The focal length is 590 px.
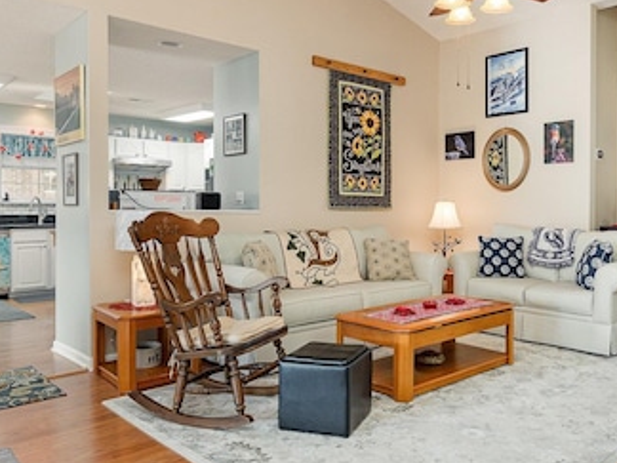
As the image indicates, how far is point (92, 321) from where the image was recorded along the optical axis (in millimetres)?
4326

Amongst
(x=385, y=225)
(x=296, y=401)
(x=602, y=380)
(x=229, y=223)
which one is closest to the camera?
(x=296, y=401)

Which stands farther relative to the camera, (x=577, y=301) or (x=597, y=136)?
(x=597, y=136)

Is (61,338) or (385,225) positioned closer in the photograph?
(61,338)

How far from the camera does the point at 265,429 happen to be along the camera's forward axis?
3.03 meters

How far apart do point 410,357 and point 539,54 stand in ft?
12.5

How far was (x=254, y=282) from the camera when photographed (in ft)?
13.5

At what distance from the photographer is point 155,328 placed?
430 centimetres

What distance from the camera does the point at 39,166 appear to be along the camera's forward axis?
8.44 metres

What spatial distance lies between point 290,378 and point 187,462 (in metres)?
0.58

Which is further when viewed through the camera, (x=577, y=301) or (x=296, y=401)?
(x=577, y=301)

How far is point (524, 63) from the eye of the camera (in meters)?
5.77

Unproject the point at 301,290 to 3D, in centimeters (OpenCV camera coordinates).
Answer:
(-3, 46, 466)

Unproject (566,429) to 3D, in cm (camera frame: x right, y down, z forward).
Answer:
(131, 100, 286)

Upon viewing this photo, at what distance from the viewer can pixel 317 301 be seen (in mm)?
4400

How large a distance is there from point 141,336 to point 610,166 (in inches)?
182

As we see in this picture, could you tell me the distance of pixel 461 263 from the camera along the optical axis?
5.26 meters

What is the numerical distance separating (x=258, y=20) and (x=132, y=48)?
45.4 inches

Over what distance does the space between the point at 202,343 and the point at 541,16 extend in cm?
462

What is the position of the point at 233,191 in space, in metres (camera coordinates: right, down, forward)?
(-0.68, -0.38, 5.64)

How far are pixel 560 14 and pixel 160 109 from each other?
224 inches

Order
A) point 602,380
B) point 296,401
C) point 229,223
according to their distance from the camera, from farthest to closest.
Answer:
point 229,223 > point 602,380 > point 296,401

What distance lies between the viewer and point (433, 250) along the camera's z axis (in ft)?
22.0
